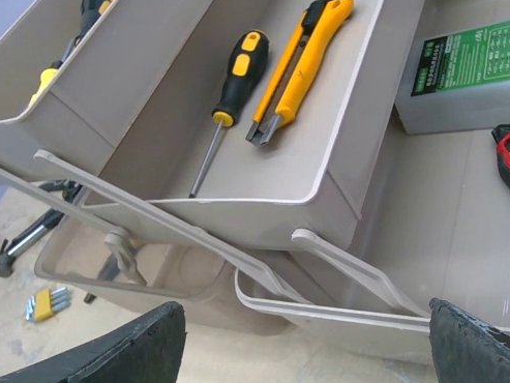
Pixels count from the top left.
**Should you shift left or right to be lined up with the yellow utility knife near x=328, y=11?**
right

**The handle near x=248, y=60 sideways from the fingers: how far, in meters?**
0.042 to the left

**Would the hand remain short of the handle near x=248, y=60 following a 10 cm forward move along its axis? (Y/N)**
Y

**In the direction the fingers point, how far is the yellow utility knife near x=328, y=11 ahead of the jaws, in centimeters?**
24.8

